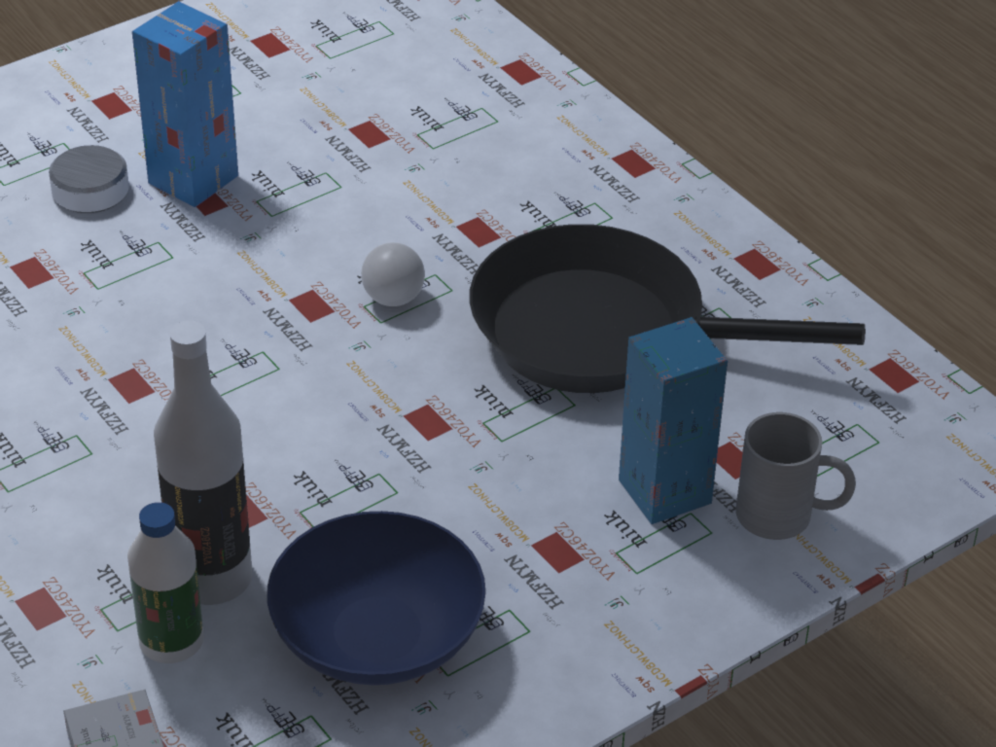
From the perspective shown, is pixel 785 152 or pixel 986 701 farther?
pixel 785 152

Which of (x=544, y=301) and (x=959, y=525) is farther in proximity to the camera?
(x=544, y=301)

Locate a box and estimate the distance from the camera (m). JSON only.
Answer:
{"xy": [671, 419], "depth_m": 2.139}

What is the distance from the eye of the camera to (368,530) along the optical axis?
2.161 metres

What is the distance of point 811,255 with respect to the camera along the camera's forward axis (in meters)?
2.527

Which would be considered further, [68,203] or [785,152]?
[785,152]

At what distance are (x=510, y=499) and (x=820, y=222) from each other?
1818 millimetres

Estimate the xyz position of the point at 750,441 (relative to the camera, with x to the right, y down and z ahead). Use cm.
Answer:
(23.8, 6.4, 220.3)

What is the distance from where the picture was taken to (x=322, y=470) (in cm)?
227.4

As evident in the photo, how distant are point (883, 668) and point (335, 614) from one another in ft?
4.275

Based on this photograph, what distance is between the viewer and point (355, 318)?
243.9cm

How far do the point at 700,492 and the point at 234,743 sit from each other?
20.14 inches

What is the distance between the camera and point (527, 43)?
2.812 metres

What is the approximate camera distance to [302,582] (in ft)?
6.997

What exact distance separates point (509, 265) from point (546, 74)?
387 millimetres

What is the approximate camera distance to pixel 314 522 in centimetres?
222.2

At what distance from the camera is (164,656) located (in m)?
2.085

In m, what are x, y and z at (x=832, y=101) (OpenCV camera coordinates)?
(0.600, -0.489, 4.201)
